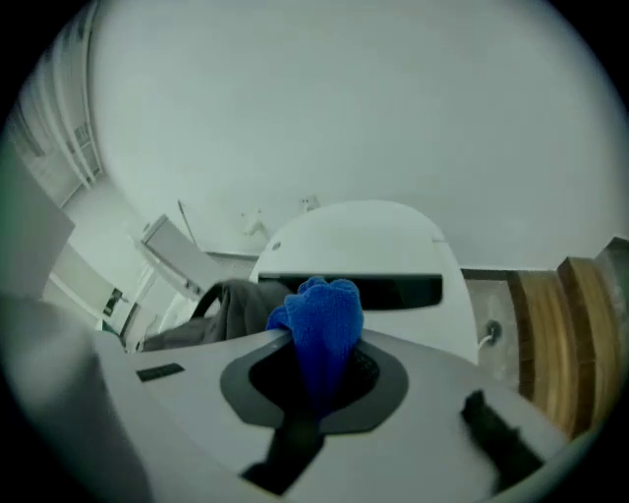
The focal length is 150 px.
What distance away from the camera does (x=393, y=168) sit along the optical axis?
0.331m

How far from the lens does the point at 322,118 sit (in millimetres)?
297

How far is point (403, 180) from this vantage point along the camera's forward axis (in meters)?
0.342

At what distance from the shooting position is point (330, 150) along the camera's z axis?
1.176ft

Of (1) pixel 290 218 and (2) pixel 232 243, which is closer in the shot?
(1) pixel 290 218

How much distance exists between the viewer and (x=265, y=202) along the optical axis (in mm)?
612

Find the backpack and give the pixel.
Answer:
(221, 309)

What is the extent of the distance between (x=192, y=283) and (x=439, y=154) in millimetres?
896

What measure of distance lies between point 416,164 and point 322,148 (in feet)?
0.819

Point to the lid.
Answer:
(364, 247)

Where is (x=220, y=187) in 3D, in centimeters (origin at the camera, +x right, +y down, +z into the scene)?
(-50.3, -33.7, 64.4)

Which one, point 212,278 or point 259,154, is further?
point 212,278

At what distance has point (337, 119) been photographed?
28.9 centimetres

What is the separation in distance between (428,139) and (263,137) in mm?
459

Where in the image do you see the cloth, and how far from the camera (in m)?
(319, 329), 0.073 m

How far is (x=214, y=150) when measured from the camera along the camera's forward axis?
47.8 cm

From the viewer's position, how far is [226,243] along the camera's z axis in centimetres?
105.3

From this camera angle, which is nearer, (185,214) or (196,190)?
(196,190)

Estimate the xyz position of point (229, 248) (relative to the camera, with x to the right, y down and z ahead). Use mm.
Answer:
(-731, -38, 1111)

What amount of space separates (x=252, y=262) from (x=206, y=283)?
2.261 feet
